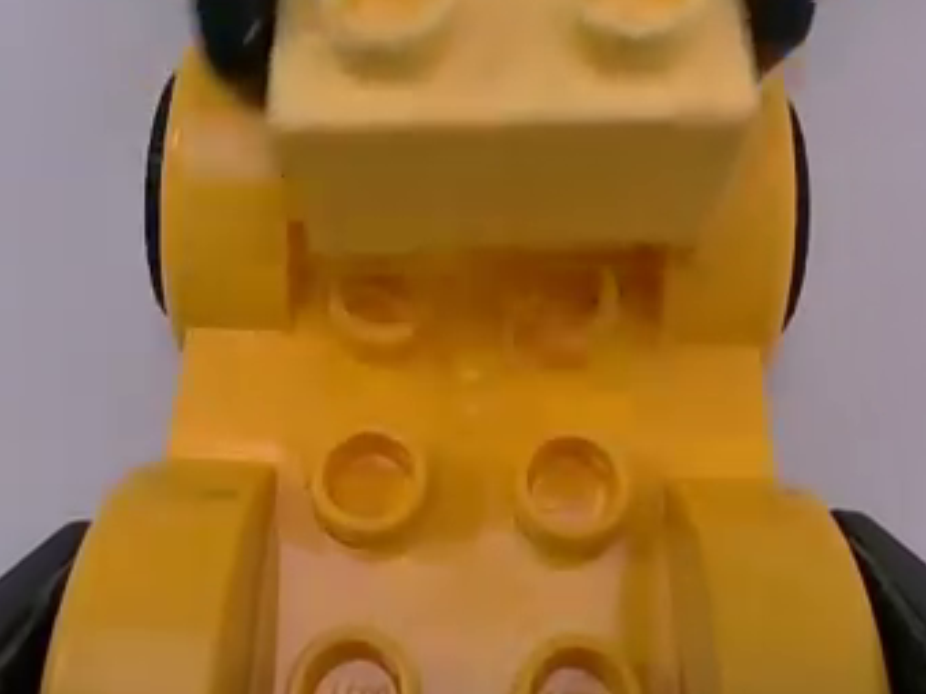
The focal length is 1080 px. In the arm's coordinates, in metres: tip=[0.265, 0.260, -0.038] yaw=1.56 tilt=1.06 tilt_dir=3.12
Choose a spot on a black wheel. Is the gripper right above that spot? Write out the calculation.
Black wheel: pixel (798, 260)
Where the gripper would land: (467, 583)
Gap right in the picture ≈ 0.033 m
Gap up in the picture ≈ 0.029 m
Picture right, in the arm's axes = (cos(yaw), sin(yaw)) = (cos(1.56), sin(1.56)) = (0.011, 1.000)
Picture up, in the arm's axes = (-sin(yaw), cos(yaw)) = (-1.000, 0.011)
Move = gap right * picture right + gap up * picture up = 0.033 * (0.011, 1.000) + 0.029 * (-1.000, 0.011) = (-0.029, 0.033) m
New position = tip + move = (0.265, 0.260) + (-0.029, 0.033) = (0.236, 0.293) m
Length of the move = sqrt((-0.029)^2 + 0.033^2) = 0.044 m
Lined up (within 0.02 m)? 0.044 >= 0.02, so no
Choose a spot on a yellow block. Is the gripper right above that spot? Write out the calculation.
Yellow block: pixel (514, 61)
Where the gripper would land: (467, 583)
Gap right in the picture ≈ 0.003 m
Gap up in the picture ≈ 0.024 m
Picture right, in the arm's axes = (cos(yaw), sin(yaw)) = (cos(1.56), sin(1.56)) = (0.011, 1.000)
Picture up, in the arm's axes = (-sin(yaw), cos(yaw)) = (-1.000, 0.011)
Move = gap right * picture right + gap up * picture up = 0.003 * (0.011, 1.000) + 0.024 * (-1.000, 0.011) = (-0.024, 0.003) m
New position = tip + move = (0.265, 0.260) + (-0.024, 0.003) = (0.241, 0.263) m
Length of the move = sqrt((-0.024)^2 + 0.003^2) = 0.024 m
Lined up (within 0.02 m)? 0.024 >= 0.02, so no
